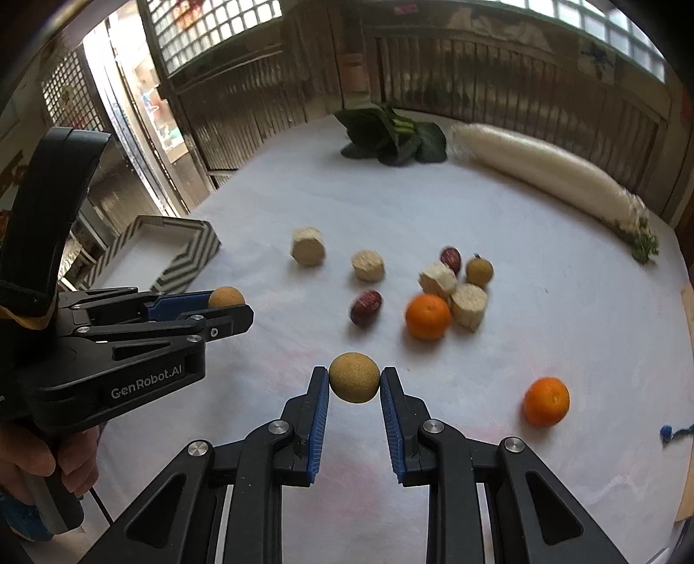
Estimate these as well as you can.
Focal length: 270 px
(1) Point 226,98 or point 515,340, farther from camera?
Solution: Point 226,98.
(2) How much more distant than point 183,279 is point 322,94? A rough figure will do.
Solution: About 258 mm.
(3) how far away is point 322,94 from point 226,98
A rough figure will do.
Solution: About 382 mm.
